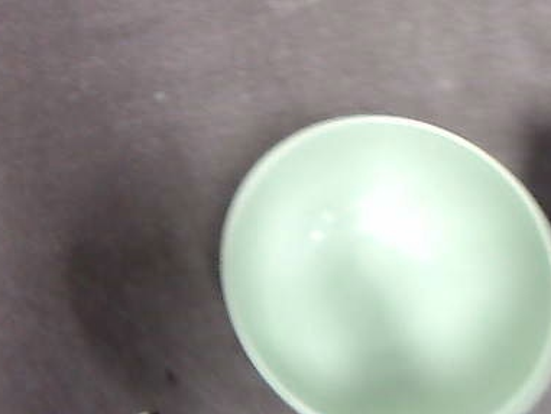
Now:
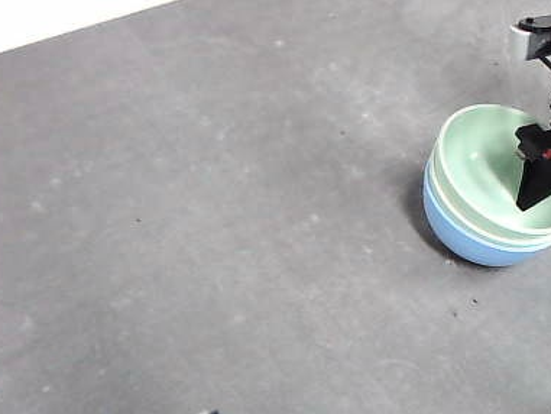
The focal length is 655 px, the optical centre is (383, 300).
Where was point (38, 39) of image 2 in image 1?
out of view
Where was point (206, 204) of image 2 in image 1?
out of view
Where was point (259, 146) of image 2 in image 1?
out of view
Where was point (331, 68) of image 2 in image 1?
out of view
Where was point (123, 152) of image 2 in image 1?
out of view
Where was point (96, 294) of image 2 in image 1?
out of view
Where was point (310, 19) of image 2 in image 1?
out of view
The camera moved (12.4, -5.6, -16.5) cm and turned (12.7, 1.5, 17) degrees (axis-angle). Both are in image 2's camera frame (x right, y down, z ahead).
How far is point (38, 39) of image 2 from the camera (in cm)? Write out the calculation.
In image 1: out of view, so can't triangulate
Estimated depth ≈ 72.4 cm
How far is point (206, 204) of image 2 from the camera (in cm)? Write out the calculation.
In image 1: out of view, so can't triangulate
Estimated depth ≈ 61.7 cm
